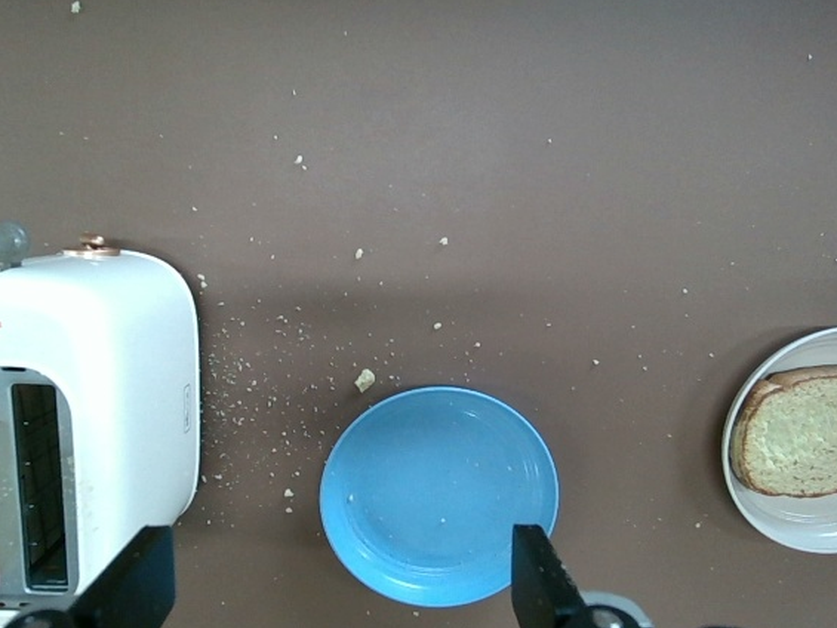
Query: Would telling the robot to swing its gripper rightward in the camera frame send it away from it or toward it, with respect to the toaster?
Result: Away from it.
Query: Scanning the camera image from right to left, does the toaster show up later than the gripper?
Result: Yes.
